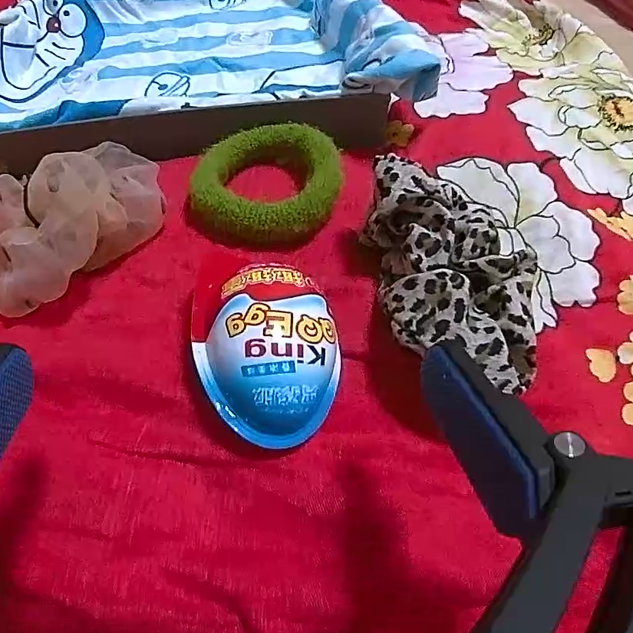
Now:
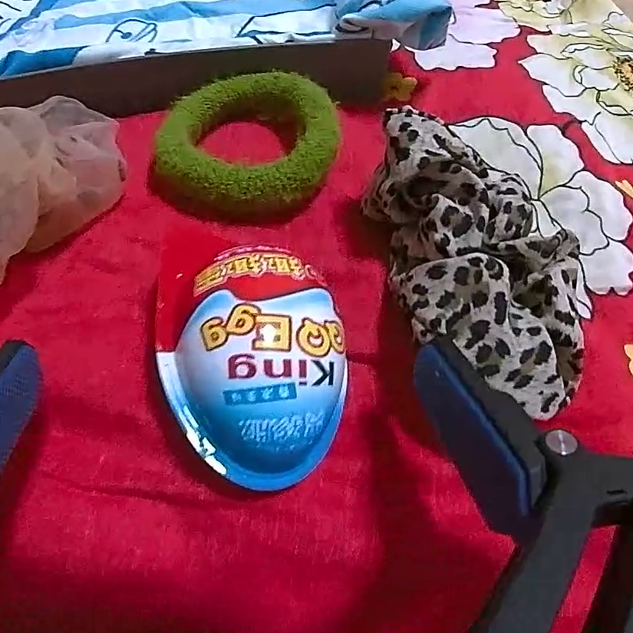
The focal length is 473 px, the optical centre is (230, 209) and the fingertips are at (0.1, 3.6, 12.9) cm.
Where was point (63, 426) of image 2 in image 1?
[111, 405]
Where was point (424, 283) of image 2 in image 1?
[401, 293]
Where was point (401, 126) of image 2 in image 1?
[385, 170]
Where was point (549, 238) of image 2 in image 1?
[507, 256]
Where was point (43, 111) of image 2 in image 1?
[96, 154]
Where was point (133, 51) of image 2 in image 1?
[170, 104]
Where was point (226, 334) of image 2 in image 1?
[244, 325]
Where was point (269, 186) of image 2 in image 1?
[283, 219]
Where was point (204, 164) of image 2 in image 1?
[231, 201]
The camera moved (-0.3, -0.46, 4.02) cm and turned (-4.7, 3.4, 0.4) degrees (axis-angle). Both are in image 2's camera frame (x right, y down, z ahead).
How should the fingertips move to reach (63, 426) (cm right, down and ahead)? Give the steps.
Same point in image 1: (111, 405)
Lens distortion: too large to triangulate
Depth ≈ 12.4 cm
Right of the camera ≈ -5.0 cm
Down from the camera ≈ 6.5 cm
From the fingertips = (right, down, depth) - fingertips = (-5.0, 6.5, 12.4) - (0.1, 3.6, 12.9) = (-5.1, 2.9, -0.5) cm
Between the fingers? no
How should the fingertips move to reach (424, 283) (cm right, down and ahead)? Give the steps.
Same point in image 1: (401, 293)
Lens distortion: noticeable, but triangulation still works here
Without the rotation = (401, 293) rotated by (4.7, -3.4, -0.4) degrees = (369, 251)
Disparity in x = 369 - 424 = -55 px
Pixels from centre = 369 - 230 = 139 px
Depth = (focal length × move right - pixels from centre × move ahead) / disparity = (473 × (-0.3) - 139 × 4.02) / (-55) = (-141.9 - 558.78) / (-55) = -700.68 / (-55) = 12.7 cm
Right of the camera ≈ 5.6 cm
Down from the camera ≈ 2.1 cm
From the fingertips = (right, down, depth) - fingertips = (5.6, 2.1, 12.7) - (0.1, 3.6, 12.9) = (5.5, -1.5, -0.2) cm
Between the fingers? no
